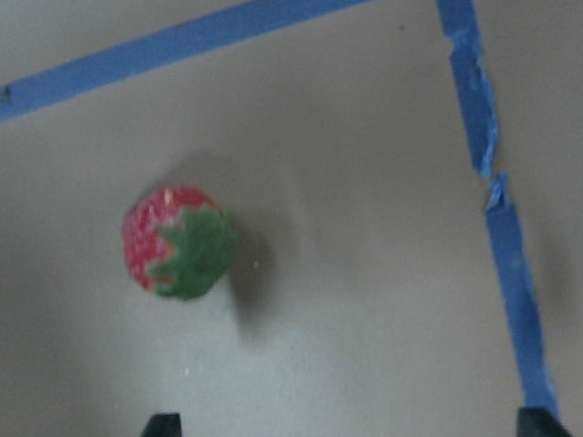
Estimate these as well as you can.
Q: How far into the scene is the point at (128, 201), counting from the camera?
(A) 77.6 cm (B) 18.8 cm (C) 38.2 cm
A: B
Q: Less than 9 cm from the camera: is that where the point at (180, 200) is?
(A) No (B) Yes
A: A
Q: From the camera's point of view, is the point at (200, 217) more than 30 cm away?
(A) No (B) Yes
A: A
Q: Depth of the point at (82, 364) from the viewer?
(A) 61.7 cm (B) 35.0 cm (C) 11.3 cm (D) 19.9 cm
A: D
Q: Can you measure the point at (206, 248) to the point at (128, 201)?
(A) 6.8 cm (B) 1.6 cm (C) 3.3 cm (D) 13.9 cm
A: C
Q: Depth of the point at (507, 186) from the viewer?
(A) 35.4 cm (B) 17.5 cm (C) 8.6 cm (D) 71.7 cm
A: B
